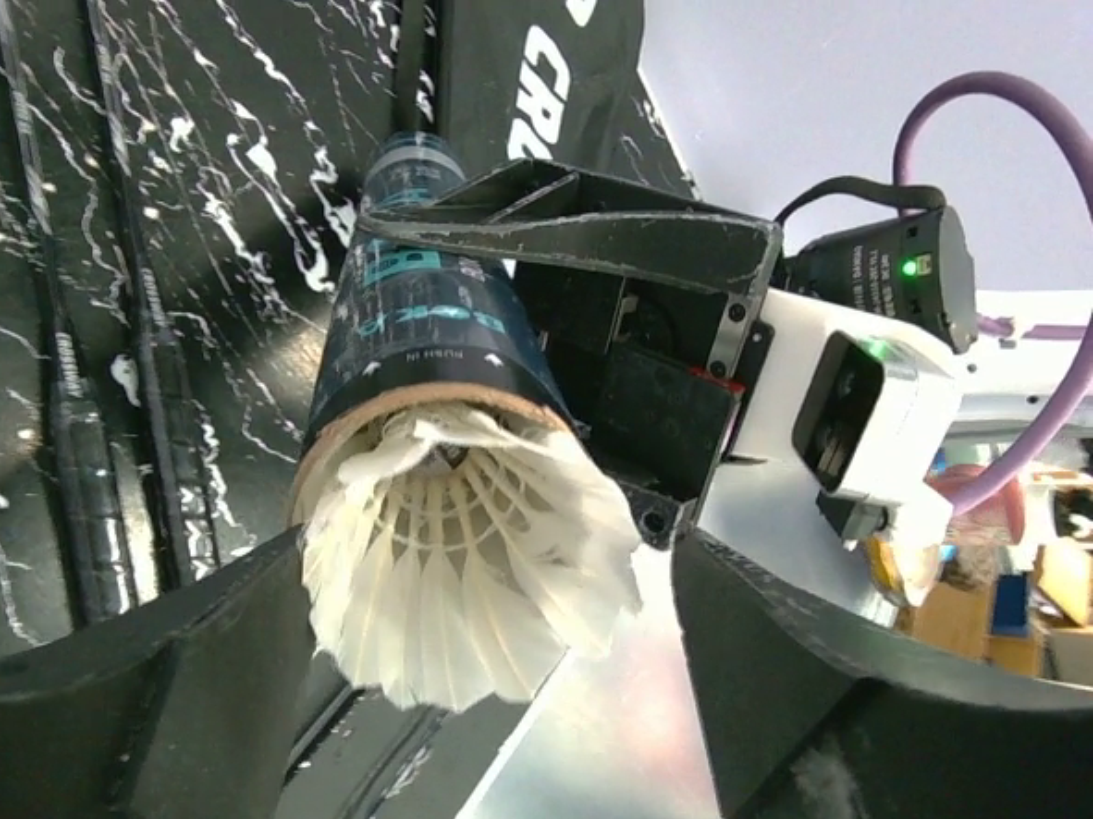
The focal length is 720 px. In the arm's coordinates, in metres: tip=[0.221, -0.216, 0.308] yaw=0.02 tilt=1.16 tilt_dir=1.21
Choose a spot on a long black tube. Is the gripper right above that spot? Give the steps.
Long black tube: at (97, 553)
Where the gripper would land: (131, 542)
Offset right in the picture ≈ -0.016 m
Offset up in the picture ≈ -0.007 m
Picture right, in the arm's axes = (cos(yaw), sin(yaw)) = (cos(0.02), sin(0.02)) = (1.000, 0.020)
Picture up, in the arm's axes = (-sin(yaw), cos(yaw)) = (-0.020, 1.000)
Move = offset right · picture right + offset up · picture up = -0.016 · (1.000, 0.020) + (-0.007) · (-0.020, 1.000) = (-0.016, -0.007) m
New position = tip + move = (0.221, -0.216) + (-0.016, -0.007) = (0.205, -0.223) m
Distance to move = √((-0.016)² + (-0.007)²) = 0.017 m
Lined up (within 0.02 m)? 0.017 < 0.02, so yes
